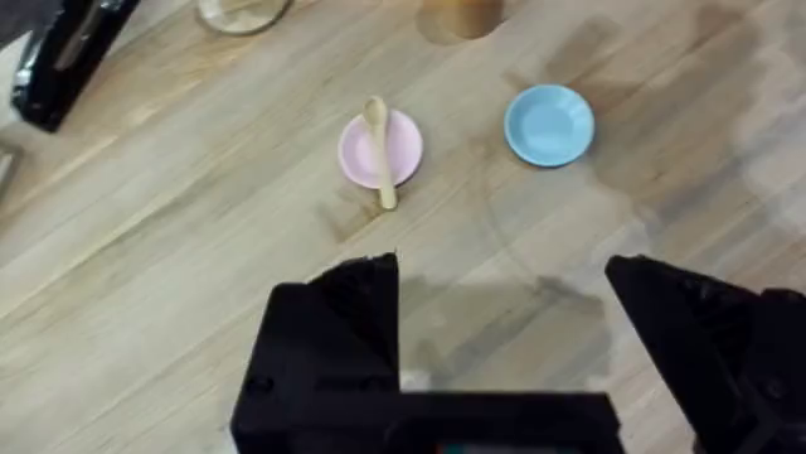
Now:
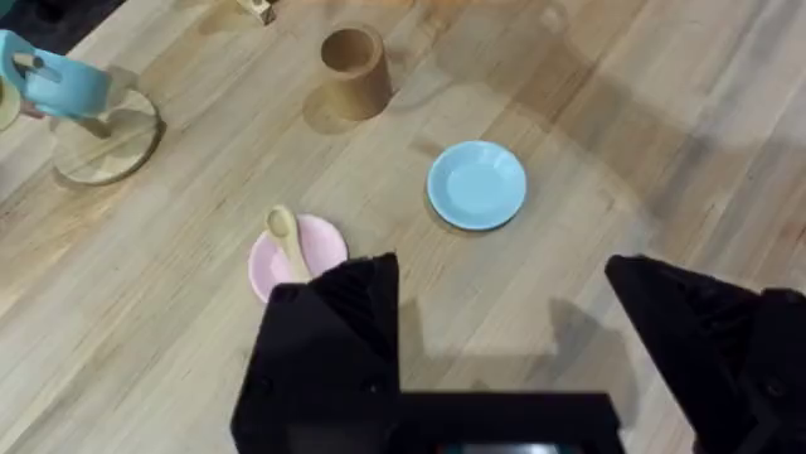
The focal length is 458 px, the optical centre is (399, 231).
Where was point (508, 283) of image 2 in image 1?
[547, 215]
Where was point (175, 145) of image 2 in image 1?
[300, 17]
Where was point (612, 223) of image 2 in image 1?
[654, 192]
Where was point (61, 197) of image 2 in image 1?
[197, 37]
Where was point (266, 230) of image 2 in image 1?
[361, 113]
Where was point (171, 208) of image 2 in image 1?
[286, 73]
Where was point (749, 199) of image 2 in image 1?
[783, 207]
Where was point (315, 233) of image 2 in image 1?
[401, 130]
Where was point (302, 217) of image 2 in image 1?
[394, 112]
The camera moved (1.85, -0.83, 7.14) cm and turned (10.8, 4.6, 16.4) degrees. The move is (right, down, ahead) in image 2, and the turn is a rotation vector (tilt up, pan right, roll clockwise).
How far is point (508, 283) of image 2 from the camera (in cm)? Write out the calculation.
In image 1: (547, 215)
Lens distortion: small
Without the rotation = (547, 215) rotated by (-10.8, -4.6, -16.4) degrees = (510, 265)
Shift in y = 265 − 283 = -18 px
Pixels from centre = 265 − 231 = 34 px
Depth = (focal length × move down − pixels from centre × move ahead) / shift = (458 × (-0.83) − 34 × 7.14) / (-18) = (-380.14 − 242.76) / (-18) = -622.9 / (-18) = 34.6 cm
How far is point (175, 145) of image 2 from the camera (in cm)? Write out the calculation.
In image 1: (300, 17)
Lens distortion: small
Without the rotation = (300, 17) rotated by (-10.8, -4.6, -16.4) degrees = (225, 149)
Shift in x = 225 − 175 = 50 px
Pixels from centre = 225 − 399 = -174 px
Depth = (focal length × move right − pixels from centre × move ahead) / shift = (458 × 1.85 − (-174) × 7.14) / 50 = (847.3 − (-1242.36)) / 50 = 2089.66 / 50 = 41.8 cm
